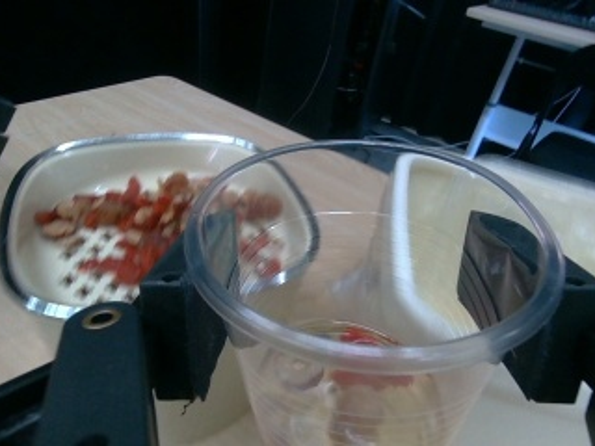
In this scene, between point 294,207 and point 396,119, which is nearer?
point 294,207

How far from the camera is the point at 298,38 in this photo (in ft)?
4.896

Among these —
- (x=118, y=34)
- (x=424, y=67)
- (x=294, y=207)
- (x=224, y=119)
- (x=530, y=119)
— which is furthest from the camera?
(x=424, y=67)

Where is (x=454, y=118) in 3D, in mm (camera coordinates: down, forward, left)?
(-541, 2049, -809)

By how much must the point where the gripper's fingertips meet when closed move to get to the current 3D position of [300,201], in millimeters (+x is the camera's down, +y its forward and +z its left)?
(-13, 20, 11)

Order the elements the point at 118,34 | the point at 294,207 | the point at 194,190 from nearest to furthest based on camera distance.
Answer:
the point at 294,207 → the point at 194,190 → the point at 118,34

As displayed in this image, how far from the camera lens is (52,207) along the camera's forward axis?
220 mm

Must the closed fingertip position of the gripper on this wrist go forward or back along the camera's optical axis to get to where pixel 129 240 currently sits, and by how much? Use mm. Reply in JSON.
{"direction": "forward", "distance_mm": 98}

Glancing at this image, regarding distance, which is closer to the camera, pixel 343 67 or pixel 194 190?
pixel 194 190

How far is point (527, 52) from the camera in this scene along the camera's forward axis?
4.889 feet

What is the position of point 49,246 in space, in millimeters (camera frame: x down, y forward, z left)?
(12, 205, 124)

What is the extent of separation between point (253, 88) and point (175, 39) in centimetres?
35.0

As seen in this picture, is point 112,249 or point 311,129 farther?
point 311,129

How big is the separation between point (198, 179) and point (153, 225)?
5.6cm

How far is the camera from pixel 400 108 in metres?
2.186

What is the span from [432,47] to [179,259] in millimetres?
2180

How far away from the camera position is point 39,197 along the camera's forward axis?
8.43 inches

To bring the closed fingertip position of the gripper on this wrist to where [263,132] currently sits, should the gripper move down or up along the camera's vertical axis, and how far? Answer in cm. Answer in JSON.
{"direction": "up", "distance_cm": 13.6}

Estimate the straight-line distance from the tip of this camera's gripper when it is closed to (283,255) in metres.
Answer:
0.031

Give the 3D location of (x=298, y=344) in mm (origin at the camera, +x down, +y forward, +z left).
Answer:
(18, 60, 0)

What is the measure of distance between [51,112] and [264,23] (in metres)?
1.171

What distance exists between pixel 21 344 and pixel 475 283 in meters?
0.296

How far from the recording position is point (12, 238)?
0.190 m

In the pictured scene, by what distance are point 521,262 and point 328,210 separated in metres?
0.070

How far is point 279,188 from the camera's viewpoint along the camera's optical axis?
0.122 m

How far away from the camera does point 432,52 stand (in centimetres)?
196.7

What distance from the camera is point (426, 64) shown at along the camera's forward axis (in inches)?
78.95
